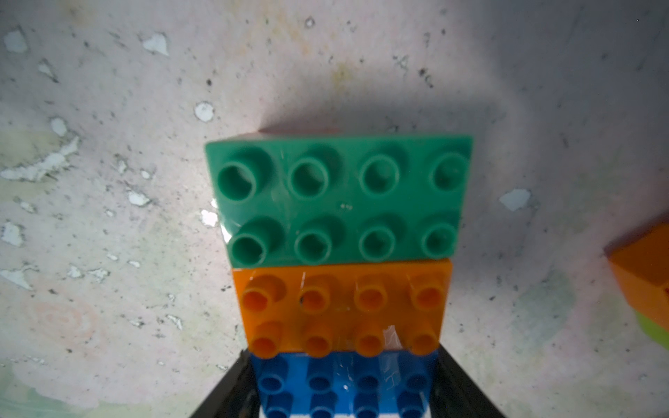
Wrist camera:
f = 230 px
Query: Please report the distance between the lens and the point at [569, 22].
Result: That's 0.075 m.
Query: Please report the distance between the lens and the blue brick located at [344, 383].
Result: That's 0.083 m.
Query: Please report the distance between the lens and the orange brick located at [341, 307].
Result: That's 0.072 m.
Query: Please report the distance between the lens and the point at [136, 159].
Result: That's 0.091 m.
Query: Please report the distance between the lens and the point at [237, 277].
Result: That's 0.068 m.
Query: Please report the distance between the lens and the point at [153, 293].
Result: That's 0.112 m.
